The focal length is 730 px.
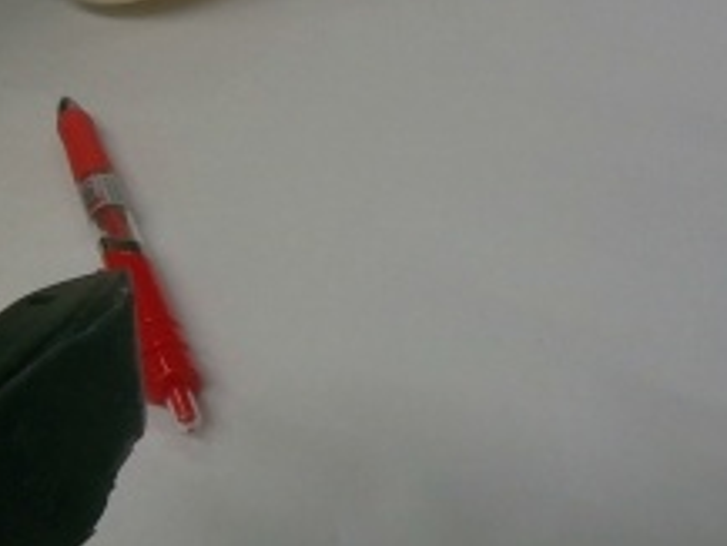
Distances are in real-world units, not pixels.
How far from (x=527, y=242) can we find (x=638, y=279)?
0.030m

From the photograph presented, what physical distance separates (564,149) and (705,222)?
4.8 cm

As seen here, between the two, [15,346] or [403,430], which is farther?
[403,430]

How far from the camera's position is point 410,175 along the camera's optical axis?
0.215m

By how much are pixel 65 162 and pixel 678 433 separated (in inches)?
7.79

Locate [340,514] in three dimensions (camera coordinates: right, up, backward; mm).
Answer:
(-4, -48, -146)

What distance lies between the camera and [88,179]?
0.217 m

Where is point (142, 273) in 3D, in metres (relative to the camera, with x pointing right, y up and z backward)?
(-0.055, 0.000, -0.188)

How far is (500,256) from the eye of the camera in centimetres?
18.8

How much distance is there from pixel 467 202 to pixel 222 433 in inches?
3.59

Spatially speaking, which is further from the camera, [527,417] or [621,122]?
[621,122]

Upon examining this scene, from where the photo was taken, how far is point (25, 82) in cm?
27.9

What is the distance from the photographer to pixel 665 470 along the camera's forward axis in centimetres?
14.3

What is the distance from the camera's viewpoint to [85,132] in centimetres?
23.6

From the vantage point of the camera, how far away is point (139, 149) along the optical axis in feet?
0.789

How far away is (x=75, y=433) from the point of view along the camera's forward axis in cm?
7.4

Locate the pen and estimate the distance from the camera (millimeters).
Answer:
[122, 249], 194 millimeters

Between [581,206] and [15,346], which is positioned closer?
[15,346]
